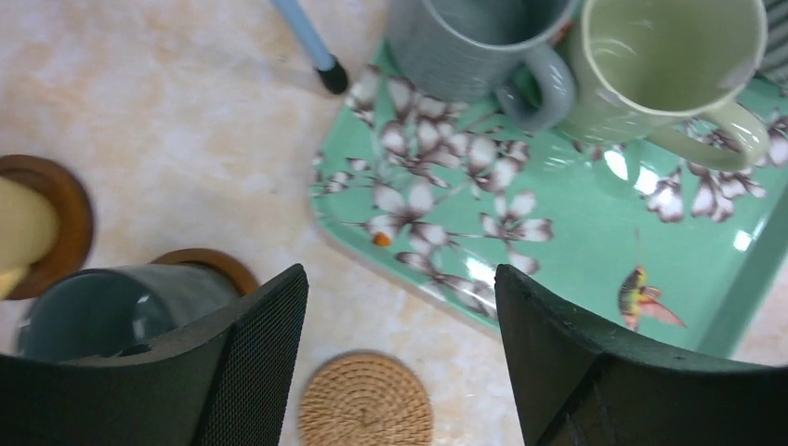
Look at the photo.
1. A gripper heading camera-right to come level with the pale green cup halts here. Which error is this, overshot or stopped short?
stopped short
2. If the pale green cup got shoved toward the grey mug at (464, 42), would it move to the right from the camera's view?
no
